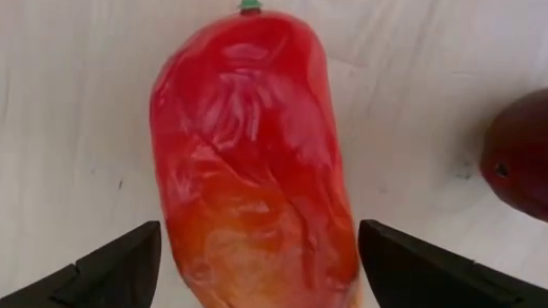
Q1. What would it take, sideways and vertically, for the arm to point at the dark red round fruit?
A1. Right: 7.4 centimeters, then up: 2.5 centimeters

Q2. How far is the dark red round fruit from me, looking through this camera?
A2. Roughly 9.6 centimeters

